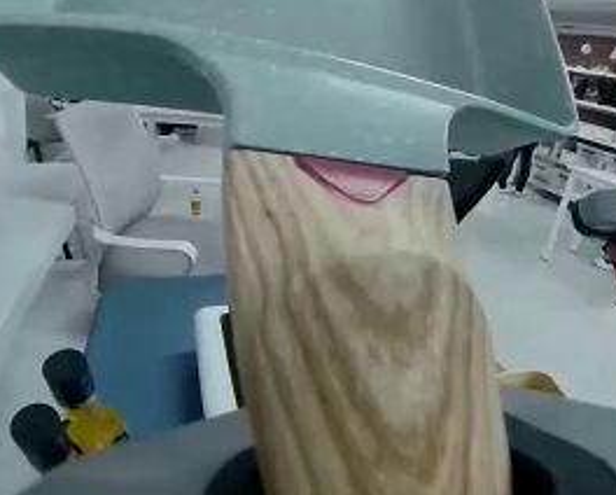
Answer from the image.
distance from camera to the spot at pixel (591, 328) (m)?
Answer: 1.635m
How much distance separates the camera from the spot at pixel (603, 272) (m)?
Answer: 2.178m
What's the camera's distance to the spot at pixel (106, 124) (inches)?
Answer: 42.0in
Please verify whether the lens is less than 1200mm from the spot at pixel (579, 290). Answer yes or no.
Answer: no
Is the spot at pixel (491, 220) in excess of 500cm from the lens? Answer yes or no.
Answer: no
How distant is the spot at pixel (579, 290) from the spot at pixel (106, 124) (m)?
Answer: 2.742m
